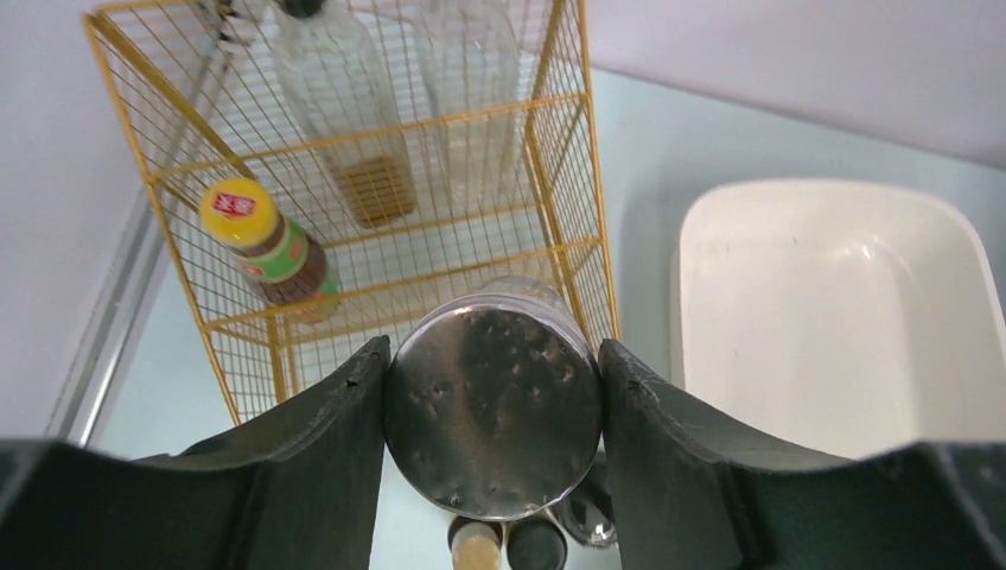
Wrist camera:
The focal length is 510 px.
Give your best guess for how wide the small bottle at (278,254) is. approx. 3.8cm
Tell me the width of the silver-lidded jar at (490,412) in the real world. approx. 5.7cm
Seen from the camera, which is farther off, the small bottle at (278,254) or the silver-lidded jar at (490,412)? the small bottle
